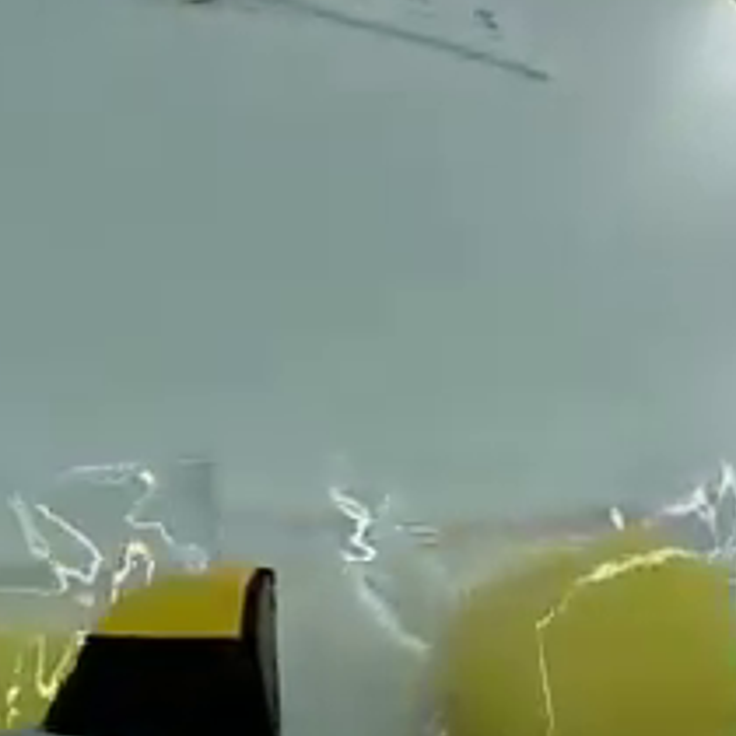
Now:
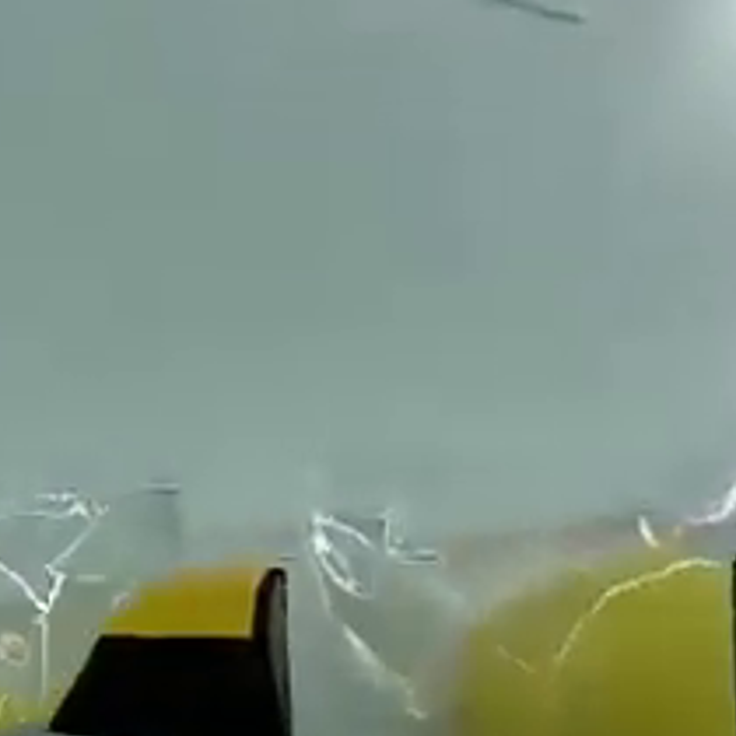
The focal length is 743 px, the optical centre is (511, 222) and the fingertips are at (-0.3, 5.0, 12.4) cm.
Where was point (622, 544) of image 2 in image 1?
[597, 531]
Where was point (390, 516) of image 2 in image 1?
[388, 501]
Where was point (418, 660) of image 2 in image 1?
[420, 627]
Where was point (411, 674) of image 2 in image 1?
[420, 636]
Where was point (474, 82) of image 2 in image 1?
[460, 134]
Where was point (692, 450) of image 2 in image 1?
[662, 452]
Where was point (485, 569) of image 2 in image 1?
[474, 548]
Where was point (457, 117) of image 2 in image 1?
[445, 165]
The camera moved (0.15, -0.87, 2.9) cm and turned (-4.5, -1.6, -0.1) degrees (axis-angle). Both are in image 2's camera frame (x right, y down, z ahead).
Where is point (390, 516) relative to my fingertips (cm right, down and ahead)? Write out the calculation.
In image 1: (388, 501)
Lens distortion: large, but it has little effect on this depth
With the camera's turn undone = (388, 501) rotated by (4.5, 1.6, 0.1) degrees = (412, 435)
Disparity in y = 435 - 516 = -81 px
Pixels from centre = 435 - 222 = 213 px
Depth = (focal length · move down - pixels from centre · move ahead) / disparity = (743 · (-0.87) - 213 · 2.9) / (-81) = (-646.41 - 617.7) / (-81) = -1264.11 / (-81) = 15.6 cm
Right of the camera ≈ -2.7 cm
Down from the camera ≈ 6.6 cm
From the fingertips = (right, down, depth) - fingertips = (-2.7, 6.6, 15.6) - (-0.3, 5.0, 12.4) = (-2.4, 1.6, 3.2) cm
Would closing now pinch that exact spot? no
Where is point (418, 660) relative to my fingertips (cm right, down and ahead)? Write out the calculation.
In image 1: (420, 627)
Lens distortion: large, but it has little effect on this depth
With the camera's turn undone = (420, 627) rotated by (4.5, 1.6, 0.1) degrees = (443, 553)
Disparity in y = 553 - 660 = -107 px
Pixels from centre = 553 - 222 = 331 px
Depth = (focal length · move down - pixels from centre · move ahead) / disparity = (743 · (-0.87) - 331 · 2.9) / (-107) = (-646.41 - 959.9) / (-107) = -1606.31 / (-107) = 15.0 cm
Right of the camera ≈ -2.2 cm
Down from the camera ≈ 10.2 cm
From the fingertips = (right, down, depth) - fingertips = (-2.2, 10.2, 15.0) - (-0.3, 5.0, 12.4) = (-1.9, 5.2, 2.6) cm
Would closing now pinch that exact spot? no
